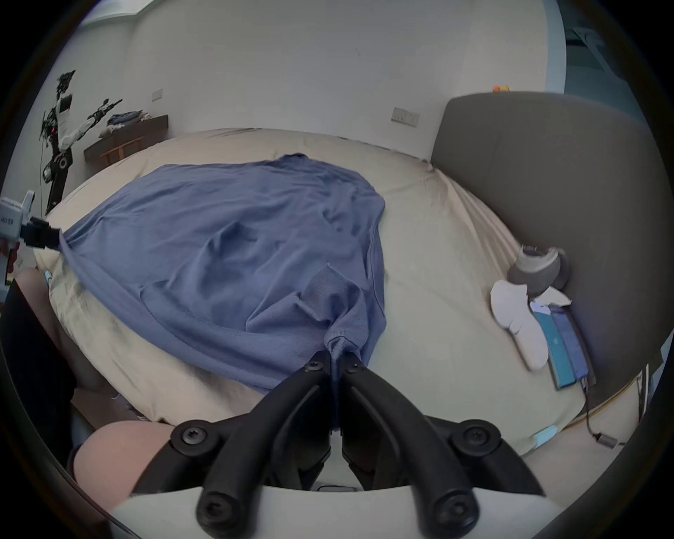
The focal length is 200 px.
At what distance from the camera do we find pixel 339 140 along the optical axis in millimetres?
1005

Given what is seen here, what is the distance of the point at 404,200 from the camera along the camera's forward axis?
0.407 metres

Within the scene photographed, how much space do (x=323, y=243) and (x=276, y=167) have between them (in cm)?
29.9

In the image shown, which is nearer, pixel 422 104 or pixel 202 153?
pixel 202 153

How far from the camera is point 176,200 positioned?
0.828 feet

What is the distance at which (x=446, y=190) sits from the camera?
1.921 feet

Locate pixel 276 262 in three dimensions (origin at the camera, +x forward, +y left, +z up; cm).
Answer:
(19.0, 6.0, 0.7)

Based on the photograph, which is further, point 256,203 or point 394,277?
point 256,203

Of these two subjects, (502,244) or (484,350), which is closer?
(484,350)

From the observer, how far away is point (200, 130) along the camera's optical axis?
110.7cm

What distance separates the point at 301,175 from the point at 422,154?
1.171 meters

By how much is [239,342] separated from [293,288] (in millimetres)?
65

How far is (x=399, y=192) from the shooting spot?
44.0cm

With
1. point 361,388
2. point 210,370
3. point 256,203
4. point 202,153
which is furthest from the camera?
point 202,153

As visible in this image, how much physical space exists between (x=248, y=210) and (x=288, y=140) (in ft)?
2.474

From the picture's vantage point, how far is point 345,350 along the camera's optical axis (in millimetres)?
109

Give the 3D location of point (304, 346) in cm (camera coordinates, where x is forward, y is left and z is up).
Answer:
(12.9, 2.2, -5.2)

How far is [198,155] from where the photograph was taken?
1.705 ft

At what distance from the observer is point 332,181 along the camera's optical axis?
376 millimetres

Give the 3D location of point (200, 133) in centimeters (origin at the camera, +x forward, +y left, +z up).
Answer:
(97.8, 96.9, 96.9)

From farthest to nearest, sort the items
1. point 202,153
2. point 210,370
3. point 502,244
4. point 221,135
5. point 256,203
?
point 221,135
point 202,153
point 502,244
point 256,203
point 210,370

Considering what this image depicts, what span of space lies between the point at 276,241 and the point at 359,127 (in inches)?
50.19

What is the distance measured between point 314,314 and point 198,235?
0.576ft
